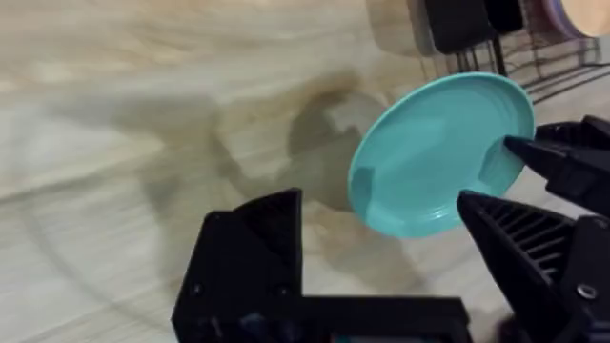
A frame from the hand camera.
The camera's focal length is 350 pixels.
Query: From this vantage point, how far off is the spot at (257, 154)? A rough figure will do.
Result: 42 centimetres
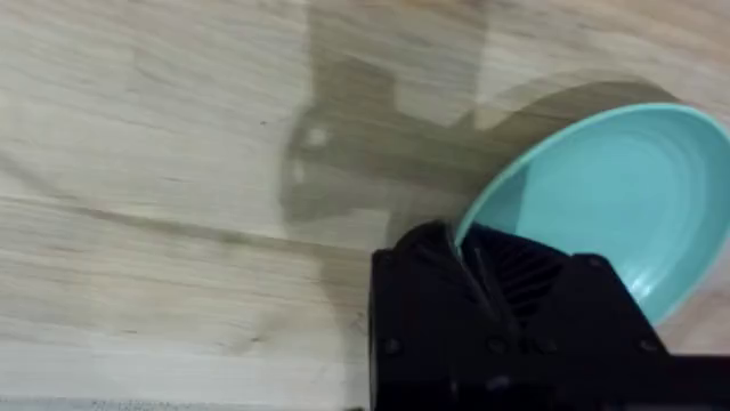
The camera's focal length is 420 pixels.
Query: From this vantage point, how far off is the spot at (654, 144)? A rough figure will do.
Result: 20 centimetres
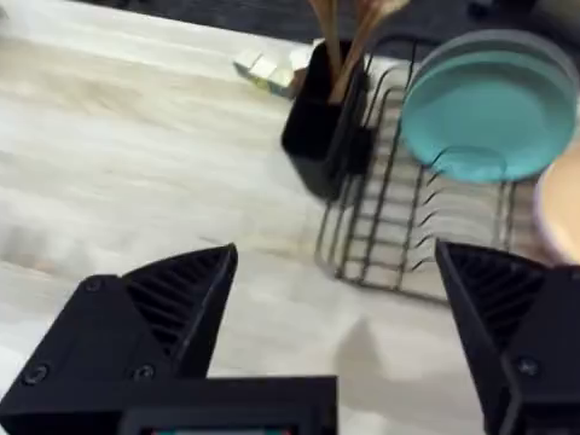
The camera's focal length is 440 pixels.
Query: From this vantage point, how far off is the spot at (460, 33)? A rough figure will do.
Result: 168 centimetres
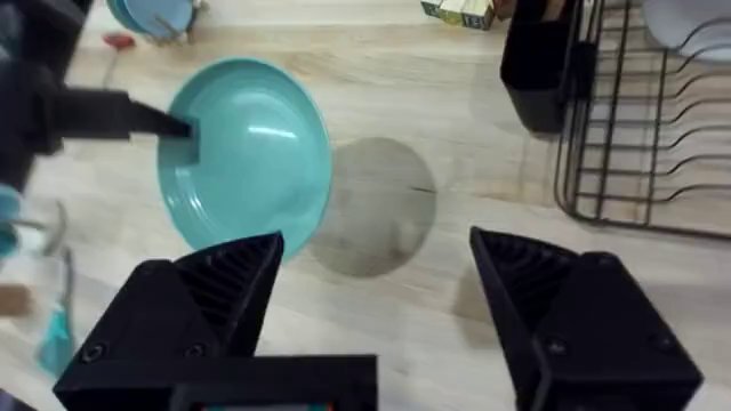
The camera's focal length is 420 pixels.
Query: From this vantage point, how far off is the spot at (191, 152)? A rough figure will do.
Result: 38 centimetres
